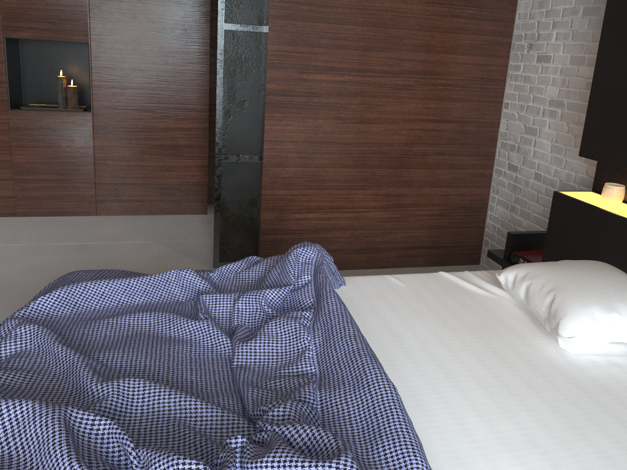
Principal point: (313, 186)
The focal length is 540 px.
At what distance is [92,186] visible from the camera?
4119 mm

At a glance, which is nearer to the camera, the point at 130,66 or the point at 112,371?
the point at 112,371

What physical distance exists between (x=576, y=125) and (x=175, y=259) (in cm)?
246

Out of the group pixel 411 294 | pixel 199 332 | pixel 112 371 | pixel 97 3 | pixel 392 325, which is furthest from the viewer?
pixel 97 3

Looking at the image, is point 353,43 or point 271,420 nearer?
point 271,420

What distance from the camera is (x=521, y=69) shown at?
3.23m

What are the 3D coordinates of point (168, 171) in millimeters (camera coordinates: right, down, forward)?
(-1133, -118, 4232)

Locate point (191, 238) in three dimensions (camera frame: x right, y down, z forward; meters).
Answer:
(-0.86, 0.37, 3.83)

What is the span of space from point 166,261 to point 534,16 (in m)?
2.65

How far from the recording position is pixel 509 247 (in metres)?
2.93

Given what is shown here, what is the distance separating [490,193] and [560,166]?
2.24 ft

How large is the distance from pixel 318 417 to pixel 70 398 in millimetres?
553

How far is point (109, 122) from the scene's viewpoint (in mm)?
4037

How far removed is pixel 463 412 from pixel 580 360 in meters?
0.54

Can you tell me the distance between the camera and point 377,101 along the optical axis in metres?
3.21

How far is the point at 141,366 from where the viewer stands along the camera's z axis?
137 centimetres

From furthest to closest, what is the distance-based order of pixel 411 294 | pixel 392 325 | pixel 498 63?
pixel 498 63, pixel 411 294, pixel 392 325

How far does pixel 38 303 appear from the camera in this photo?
5.13ft

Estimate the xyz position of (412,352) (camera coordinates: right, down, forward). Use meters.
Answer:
(0.31, 0.52, 1.69)

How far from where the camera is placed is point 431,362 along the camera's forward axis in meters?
1.64

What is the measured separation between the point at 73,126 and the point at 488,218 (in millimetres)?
3025

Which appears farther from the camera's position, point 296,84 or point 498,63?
point 498,63

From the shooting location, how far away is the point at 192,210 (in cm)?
435
